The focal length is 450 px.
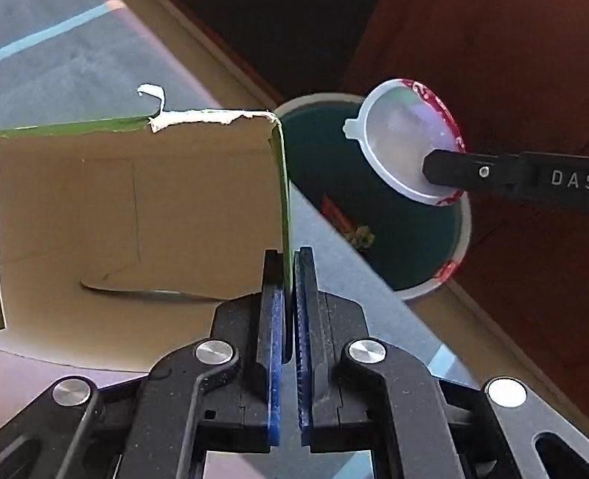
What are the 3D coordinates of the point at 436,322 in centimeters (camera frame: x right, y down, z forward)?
(28.1, 17.5, 87.4)

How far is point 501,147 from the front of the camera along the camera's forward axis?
1.995 feet

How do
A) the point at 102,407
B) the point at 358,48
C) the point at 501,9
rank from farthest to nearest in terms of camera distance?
the point at 358,48, the point at 501,9, the point at 102,407

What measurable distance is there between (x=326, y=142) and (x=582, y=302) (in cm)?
51.9

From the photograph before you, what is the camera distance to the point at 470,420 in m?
0.07

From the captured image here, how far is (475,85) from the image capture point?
1.902 feet

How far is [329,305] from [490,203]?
0.66 m

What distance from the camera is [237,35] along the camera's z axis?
89.7 cm

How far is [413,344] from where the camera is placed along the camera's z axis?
301mm

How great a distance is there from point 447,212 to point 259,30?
0.58m

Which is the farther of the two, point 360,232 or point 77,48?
point 360,232

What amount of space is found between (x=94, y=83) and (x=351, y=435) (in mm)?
340

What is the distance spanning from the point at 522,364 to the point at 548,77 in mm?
632

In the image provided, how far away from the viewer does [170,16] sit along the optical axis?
104.2cm

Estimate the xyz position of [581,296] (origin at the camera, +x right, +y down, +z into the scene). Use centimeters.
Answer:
(47.4, 11.6, 64.7)

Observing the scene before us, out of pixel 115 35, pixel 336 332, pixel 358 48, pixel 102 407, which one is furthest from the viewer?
pixel 358 48

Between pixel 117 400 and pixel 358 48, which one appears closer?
pixel 117 400

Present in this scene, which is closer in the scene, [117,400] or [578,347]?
[117,400]

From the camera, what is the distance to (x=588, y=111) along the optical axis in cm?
47.8

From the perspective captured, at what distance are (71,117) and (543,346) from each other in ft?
2.79

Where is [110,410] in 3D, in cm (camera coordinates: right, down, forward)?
(-3.3, 3.3, 7.5)

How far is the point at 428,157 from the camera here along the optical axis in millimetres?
227

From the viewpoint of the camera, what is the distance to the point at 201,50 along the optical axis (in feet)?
3.35
